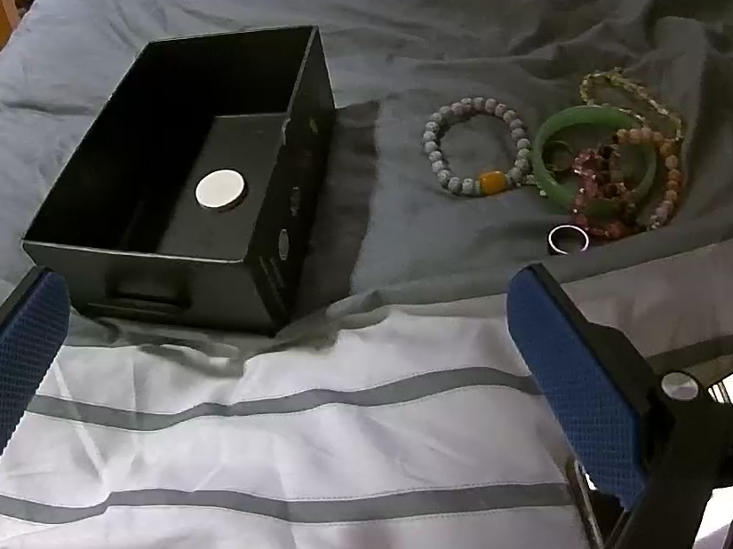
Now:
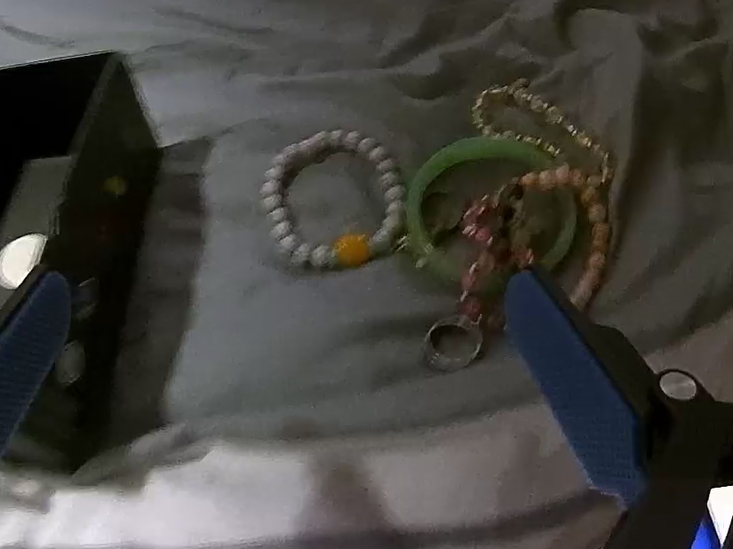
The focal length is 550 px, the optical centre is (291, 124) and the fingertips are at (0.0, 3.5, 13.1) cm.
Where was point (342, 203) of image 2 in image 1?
[483, 150]
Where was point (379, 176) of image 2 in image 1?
[511, 131]
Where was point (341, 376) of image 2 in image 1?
[489, 261]
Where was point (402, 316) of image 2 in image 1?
[532, 222]
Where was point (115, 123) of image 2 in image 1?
[314, 80]
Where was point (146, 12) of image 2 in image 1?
[314, 7]
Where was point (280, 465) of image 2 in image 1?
[445, 322]
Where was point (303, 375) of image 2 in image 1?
[460, 262]
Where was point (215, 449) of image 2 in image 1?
[392, 315]
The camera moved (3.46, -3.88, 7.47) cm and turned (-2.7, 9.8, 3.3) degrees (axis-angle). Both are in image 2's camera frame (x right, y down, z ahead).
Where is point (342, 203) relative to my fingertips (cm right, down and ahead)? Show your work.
Match in image 1: (483, 150)
Lens distortion: small
Corrected for the turn = (483, 150) rotated by (2.7, -9.8, -3.3) degrees = (383, 115)
Shift in y = 115 - 203 = -88 px
Pixels from centre = 115 - 124 = -9 px
Depth = (focal length × move down - pixels from centre × move ahead) / shift = (550 × (-3.88) - (-9) × 7.47) / (-88) = (-2134 - (-67.23)) / (-88) = -2066.77 / (-88) = 23.5 cm
Right of the camera = (x - centre x) × depth / focal length = (342 - 291) × 23.5 / 550 = 2.2 cm
Down from the camera = (y - centre y) × depth / focal length = (203 - 124) × 23.5 / 550 = 3.4 cm
Offset = (right, down, depth) - fingertips = (2.2, 3.4, 23.5) - (0.0, 3.5, 13.1) = (2.2, -0.1, 10.4) cm
Would closing now pinch that exact spot? no
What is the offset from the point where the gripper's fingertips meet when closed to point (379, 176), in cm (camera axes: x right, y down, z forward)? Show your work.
Match in image 1: (511, 131)
Lens distortion: small
Corrected for the turn = (511, 131) rotated by (2.7, -9.8, -3.3) degrees = (407, 96)
Shift in y = 96 - 176 = -80 px
Pixels from centre = 96 - 124 = -28 px
Depth = (focal length × move down - pixels from centre × move ahead) / shift = (550 × (-3.88) - (-28) × 7.47) / (-80) = (-2134 - (-209.16)) / (-80) = -1924.84 / (-80) = 24.1 cm
Right of the camera = (x - centre x) × depth / focal length = (379 - 291) × 24.1 / 550 = 3.9 cm
Down from the camera = (y - centre y) × depth / focal length = (176 - 124) × 24.1 / 550 = 2.3 cm
Offset = (right, down, depth) - fingertips = (3.9, 2.3, 24.1) - (0.0, 3.5, 13.1) = (3.9, -1.2, 11.0) cm
Would closing now pinch that exact spot? no
